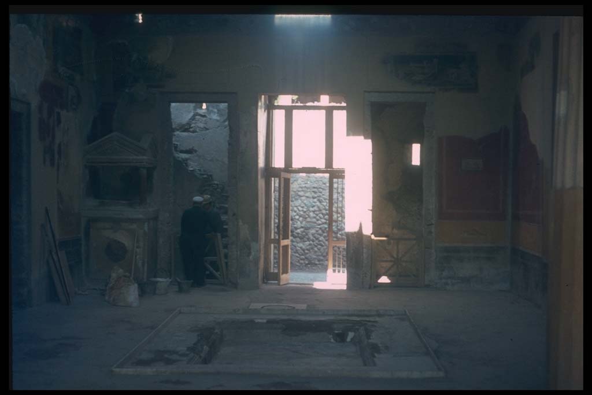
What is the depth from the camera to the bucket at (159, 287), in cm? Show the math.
Edges: (150, 280), (171, 280)
Actual span across the view ≈ 30.6 cm
Span in the image = 171 - 150 = 21 px
Focal length ≈ 640 px
Depth = focal length · actual span / span in the image = 640 · 30.6 / 21 = 932.6 cm
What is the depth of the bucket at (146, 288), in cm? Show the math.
Edges: (138, 289), (154, 286)
Actual span across the view ≈ 23.5 cm
Span in the image = √((154 - 138)² + (289 - 286)²) = 16 px
Depth = focal length · actual span / span in the image = 640 · 23.5 / 16 = 940.0 cm
